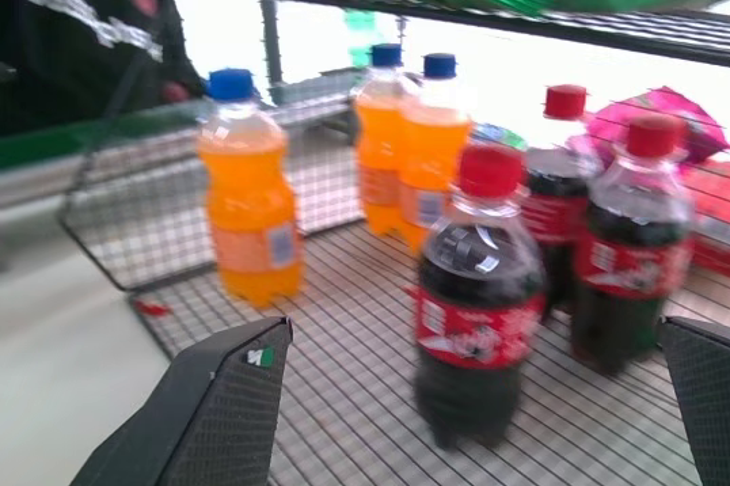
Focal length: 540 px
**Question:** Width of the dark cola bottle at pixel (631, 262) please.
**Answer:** 6.3 centimeters

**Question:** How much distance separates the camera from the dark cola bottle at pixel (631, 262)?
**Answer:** It's 29.5 centimeters away.

